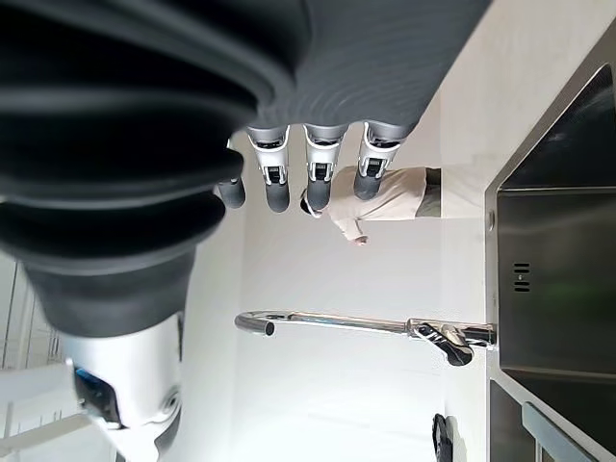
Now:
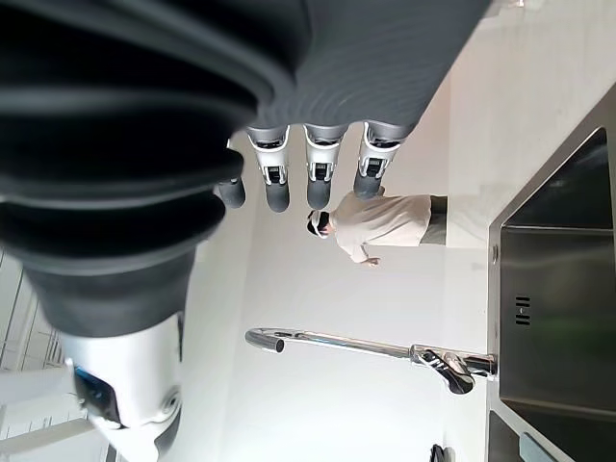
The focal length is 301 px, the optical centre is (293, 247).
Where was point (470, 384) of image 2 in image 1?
[469, 355]
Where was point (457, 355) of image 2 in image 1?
[455, 327]
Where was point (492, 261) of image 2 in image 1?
[488, 228]
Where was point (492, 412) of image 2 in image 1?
[492, 381]
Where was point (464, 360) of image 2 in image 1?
[462, 331]
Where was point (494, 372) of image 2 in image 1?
[493, 341]
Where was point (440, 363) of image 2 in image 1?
[437, 336]
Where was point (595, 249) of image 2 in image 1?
[596, 209]
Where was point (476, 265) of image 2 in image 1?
[473, 234]
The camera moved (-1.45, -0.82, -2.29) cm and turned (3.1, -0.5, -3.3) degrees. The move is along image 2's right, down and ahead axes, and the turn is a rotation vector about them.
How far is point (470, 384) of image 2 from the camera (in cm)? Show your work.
In image 1: (469, 355)
Lens distortion: small
With the camera's turn undone = (469, 355) rotated by (-3.1, 0.5, 3.3) degrees = (469, 385)
Shift in x = 469 - 470 = -1 px, too small to triangulate
Depth by eye: about 43.8 cm
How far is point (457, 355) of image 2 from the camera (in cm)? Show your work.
In image 1: (455, 327)
Lens distortion: small
With the camera's turn undone = (455, 327) rotated by (-3.1, 0.5, 3.3) degrees = (456, 355)
Shift in x = 456 - 457 = -1 px, too small to triangulate
Depth by eye: about 48.4 cm
